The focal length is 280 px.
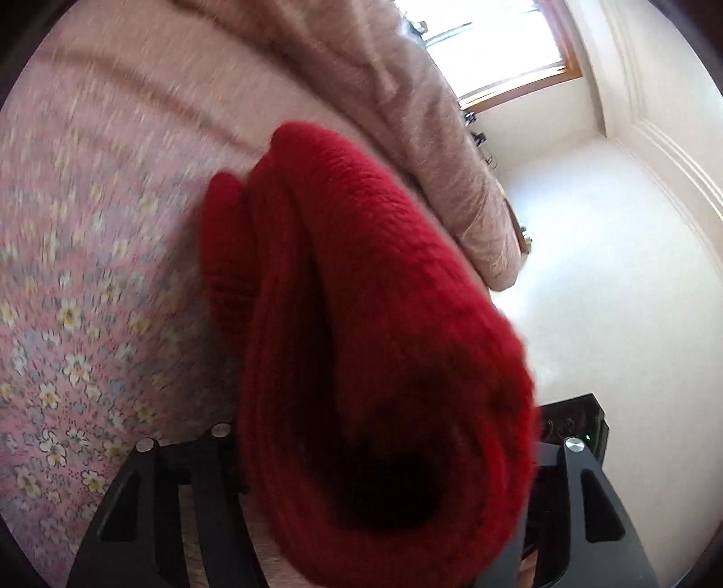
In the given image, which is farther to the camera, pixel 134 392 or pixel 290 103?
pixel 290 103

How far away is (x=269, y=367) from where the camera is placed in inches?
3.22

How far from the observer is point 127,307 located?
82mm

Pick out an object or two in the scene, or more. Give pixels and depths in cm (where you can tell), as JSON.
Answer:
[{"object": "pink quilt", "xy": [407, 113], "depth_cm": 33.2}, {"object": "red knitted garment", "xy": [362, 317]}]

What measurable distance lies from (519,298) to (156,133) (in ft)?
6.689

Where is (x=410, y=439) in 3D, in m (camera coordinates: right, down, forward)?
(0.013, 0.036, 0.068)

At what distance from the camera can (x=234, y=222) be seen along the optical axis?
0.122 m

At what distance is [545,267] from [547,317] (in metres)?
0.393

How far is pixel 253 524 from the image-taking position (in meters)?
0.093

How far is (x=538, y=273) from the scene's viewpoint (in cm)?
170.2

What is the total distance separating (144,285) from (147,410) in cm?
5.1

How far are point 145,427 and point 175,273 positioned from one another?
68 millimetres

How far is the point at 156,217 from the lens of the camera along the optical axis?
0.101m

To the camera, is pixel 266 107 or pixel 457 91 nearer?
pixel 266 107

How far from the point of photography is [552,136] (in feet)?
6.225

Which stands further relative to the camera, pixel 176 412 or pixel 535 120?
pixel 535 120

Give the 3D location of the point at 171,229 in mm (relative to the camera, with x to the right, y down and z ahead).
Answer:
(-91, -36, 108)

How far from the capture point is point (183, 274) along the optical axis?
109 millimetres
